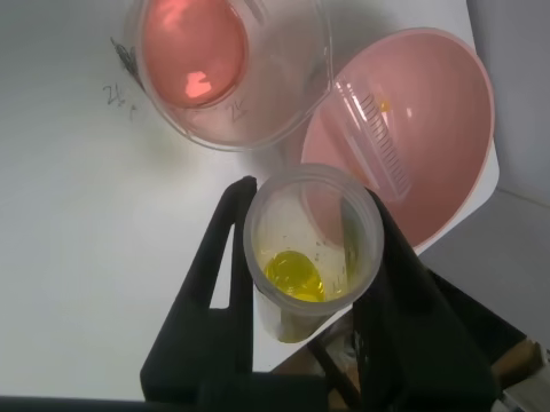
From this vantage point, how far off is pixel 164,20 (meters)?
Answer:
0.22 metres.
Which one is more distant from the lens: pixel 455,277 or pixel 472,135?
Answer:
Pixel 455,277.
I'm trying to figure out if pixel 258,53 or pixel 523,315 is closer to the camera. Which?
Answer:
Pixel 258,53.
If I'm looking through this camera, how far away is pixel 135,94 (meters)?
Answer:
0.23 metres.
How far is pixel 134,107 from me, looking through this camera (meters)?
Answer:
0.23 metres.
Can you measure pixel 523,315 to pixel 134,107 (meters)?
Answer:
0.65 metres.
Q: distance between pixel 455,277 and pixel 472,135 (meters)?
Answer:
0.54 metres.
